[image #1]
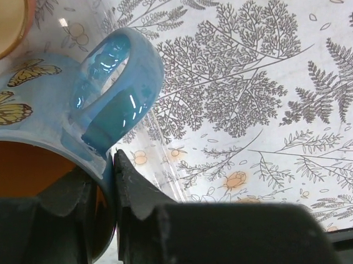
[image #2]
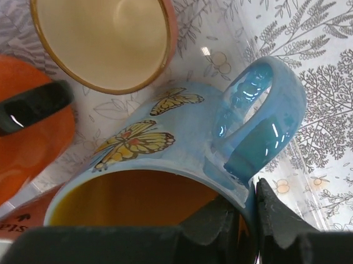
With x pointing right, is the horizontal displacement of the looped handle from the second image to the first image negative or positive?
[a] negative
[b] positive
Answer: [a] negative
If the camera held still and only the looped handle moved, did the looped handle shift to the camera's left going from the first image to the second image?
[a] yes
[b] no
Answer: [b] no
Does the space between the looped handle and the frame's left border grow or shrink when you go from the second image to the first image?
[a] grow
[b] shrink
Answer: [b] shrink
